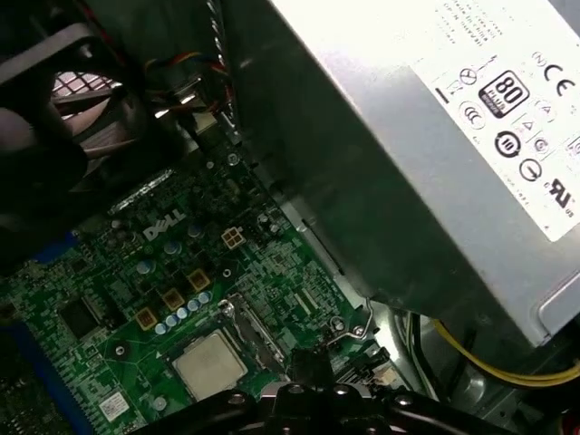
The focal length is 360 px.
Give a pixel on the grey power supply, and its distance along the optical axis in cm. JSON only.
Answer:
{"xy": [408, 173], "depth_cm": 8.5}

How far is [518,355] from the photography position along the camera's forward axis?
23.6 centimetres

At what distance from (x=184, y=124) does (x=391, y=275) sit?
0.134 metres

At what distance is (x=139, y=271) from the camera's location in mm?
211

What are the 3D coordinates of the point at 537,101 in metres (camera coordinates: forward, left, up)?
(0.089, -0.062, 0.030)

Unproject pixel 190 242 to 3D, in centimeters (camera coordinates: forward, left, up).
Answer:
(21.9, 6.1, -1.3)

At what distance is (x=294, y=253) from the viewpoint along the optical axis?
0.223 m

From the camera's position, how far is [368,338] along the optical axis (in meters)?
0.219

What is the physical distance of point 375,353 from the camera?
21.8cm

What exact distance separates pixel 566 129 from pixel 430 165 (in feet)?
0.123

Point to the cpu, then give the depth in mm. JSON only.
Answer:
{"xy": [209, 366], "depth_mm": 204}

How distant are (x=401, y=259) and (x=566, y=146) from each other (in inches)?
2.19

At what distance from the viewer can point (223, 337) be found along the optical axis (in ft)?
0.681

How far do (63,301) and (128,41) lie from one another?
0.154m

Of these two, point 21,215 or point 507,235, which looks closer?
point 507,235

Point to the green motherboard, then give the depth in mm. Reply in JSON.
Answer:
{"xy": [118, 281], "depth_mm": 212}

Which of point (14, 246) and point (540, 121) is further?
point (14, 246)

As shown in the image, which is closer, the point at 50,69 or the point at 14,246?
the point at 50,69

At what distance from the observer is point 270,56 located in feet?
0.362

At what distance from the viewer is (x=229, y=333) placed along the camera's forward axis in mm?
209
